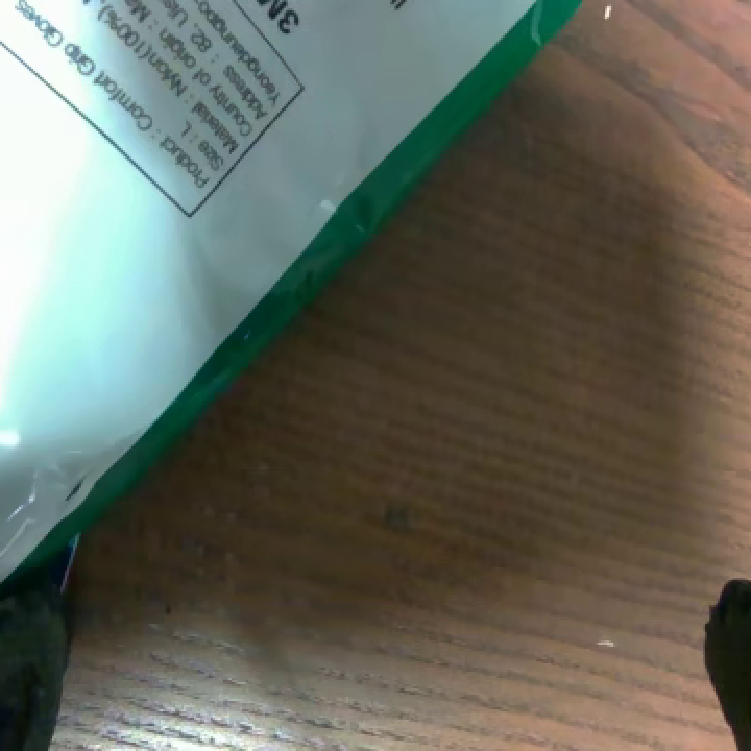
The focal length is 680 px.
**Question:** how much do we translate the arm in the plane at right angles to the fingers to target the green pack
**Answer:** Left by 3.6cm, then up by 5.8cm

